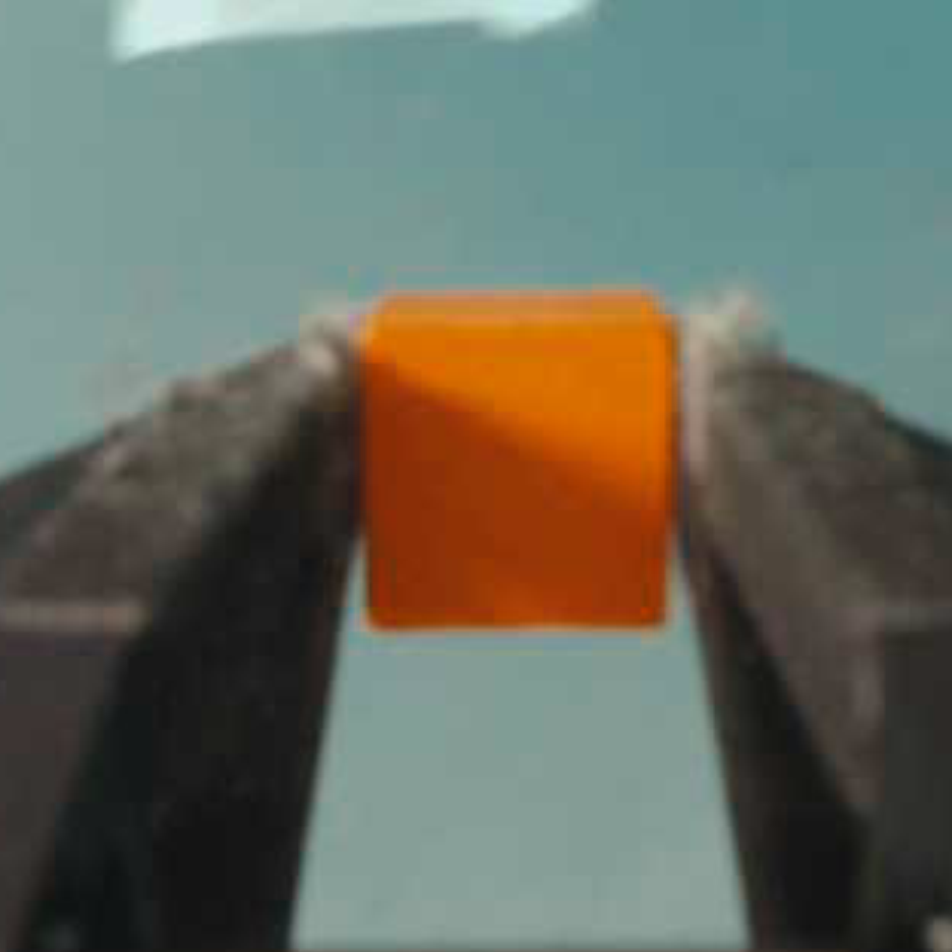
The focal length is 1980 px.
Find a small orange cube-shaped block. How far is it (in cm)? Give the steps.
Position in the image: (517, 459)
Opposite edges: (517, 295), (522, 628)
Apparent span = sqrt((522 - 517)^2 + (628 - 295)^2) = 333 px
Real span ≈ 2.6 cm
Depth = focal length * real span / apparent span = 1980 * 2.6 / 333 = 15.5 cm
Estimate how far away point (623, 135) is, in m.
0.285
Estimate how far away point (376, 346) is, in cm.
15.0
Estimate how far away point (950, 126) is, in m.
0.286
